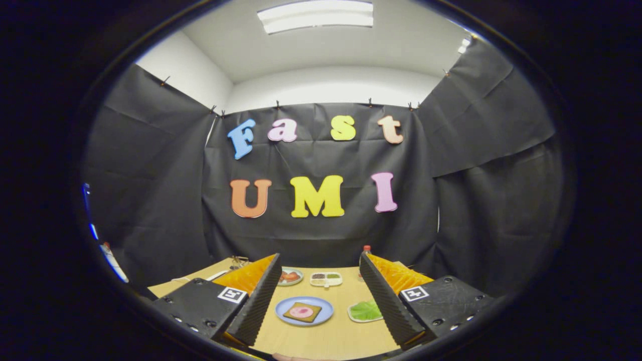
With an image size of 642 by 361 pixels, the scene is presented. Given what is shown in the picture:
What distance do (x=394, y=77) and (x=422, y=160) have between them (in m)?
1.302

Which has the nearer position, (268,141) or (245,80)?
(268,141)

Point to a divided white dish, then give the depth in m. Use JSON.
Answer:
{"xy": [325, 279], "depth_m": 0.678}

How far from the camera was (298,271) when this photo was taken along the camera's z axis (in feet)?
2.460

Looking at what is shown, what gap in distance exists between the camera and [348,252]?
3.275ft

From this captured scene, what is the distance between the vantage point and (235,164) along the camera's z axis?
1.097m

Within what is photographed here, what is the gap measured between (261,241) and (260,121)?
3.579 feet

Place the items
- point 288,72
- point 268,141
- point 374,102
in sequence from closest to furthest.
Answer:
point 268,141 < point 374,102 < point 288,72

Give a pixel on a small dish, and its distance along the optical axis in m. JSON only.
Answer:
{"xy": [290, 276], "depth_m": 0.686}

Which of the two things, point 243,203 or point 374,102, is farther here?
point 374,102

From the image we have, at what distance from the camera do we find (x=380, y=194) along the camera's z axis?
1.062 meters

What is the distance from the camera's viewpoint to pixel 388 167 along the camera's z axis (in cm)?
109.1

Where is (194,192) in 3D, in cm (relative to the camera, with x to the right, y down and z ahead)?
(-95.2, 7.0, 88.0)

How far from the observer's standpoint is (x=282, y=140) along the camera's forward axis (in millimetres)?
1150

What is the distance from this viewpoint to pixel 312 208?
1069mm

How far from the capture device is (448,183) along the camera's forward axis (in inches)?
34.10

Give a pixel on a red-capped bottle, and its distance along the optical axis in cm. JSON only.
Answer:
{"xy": [366, 249], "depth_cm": 67.5}

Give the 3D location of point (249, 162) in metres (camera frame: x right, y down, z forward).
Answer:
(-0.569, -0.182, 1.110)

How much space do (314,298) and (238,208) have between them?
854mm

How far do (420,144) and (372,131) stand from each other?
40.8 centimetres

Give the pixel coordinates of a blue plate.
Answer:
(282,311)

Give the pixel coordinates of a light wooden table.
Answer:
(331, 339)

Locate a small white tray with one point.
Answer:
(353,317)
